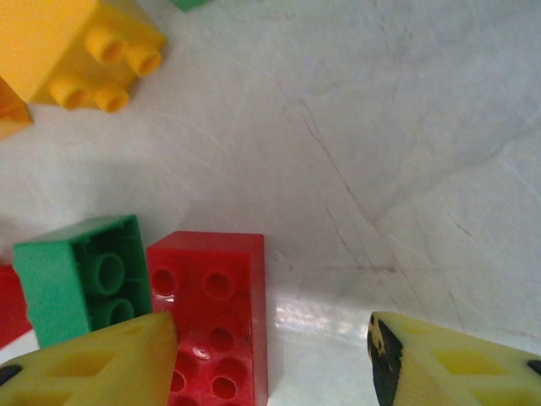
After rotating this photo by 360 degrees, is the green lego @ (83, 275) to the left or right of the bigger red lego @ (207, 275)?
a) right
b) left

b

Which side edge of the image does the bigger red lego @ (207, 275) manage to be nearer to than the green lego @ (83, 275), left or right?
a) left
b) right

b

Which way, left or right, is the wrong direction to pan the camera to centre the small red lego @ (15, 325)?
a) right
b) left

a

